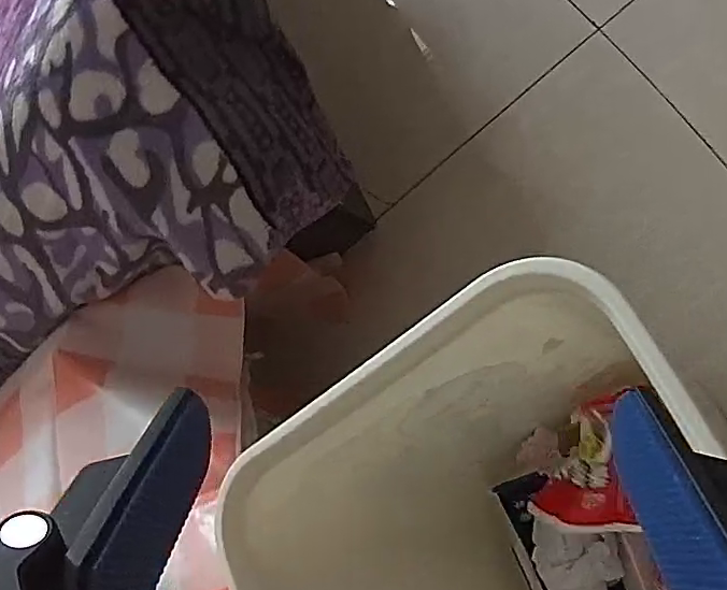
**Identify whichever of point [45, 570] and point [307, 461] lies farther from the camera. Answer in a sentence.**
I'd go with point [307, 461].

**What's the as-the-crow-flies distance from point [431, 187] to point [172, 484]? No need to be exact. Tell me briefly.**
Around 524 mm, point to point.

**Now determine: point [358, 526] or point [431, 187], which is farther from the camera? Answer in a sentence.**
Point [431, 187] is the more distant one.

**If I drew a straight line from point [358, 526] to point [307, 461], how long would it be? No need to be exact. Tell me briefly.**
77 mm or so.

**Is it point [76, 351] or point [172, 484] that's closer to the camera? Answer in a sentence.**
Point [172, 484] is nearer the lens.

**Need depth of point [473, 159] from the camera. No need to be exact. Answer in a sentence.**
Point [473, 159] sits about 578 mm away.

